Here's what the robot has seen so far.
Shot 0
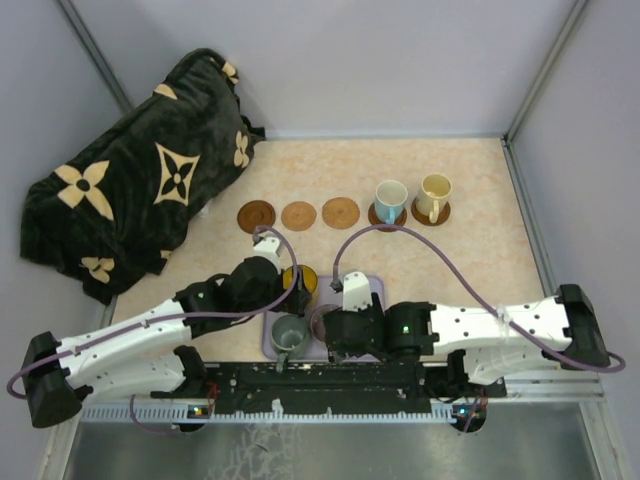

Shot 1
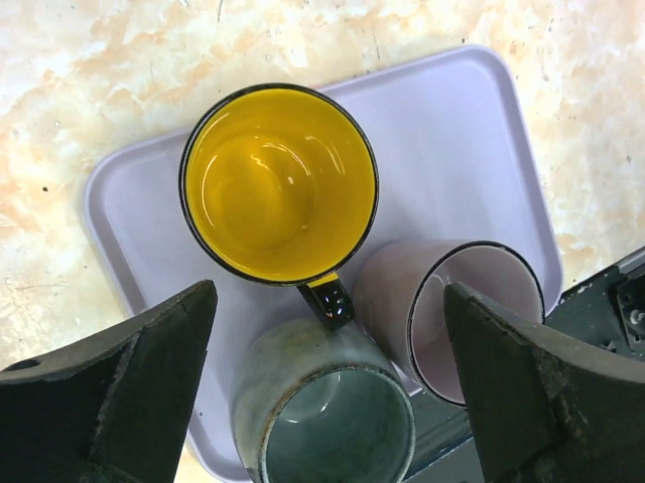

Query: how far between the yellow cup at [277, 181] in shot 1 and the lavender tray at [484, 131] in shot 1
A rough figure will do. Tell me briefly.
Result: ~17 cm
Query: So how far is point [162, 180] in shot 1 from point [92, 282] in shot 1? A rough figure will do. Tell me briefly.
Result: I get 7 cm.
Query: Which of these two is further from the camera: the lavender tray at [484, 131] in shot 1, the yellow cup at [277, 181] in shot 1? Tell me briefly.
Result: The lavender tray sits farther back.
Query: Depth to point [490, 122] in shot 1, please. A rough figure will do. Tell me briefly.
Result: It's roughly 30 cm from the lens.
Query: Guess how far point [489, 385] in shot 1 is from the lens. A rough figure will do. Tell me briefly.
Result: Approximately 11 cm.
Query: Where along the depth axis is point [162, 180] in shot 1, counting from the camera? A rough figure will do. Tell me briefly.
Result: Looks like 23 cm.
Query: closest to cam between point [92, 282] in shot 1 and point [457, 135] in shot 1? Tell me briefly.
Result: Point [92, 282] in shot 1, it seems.
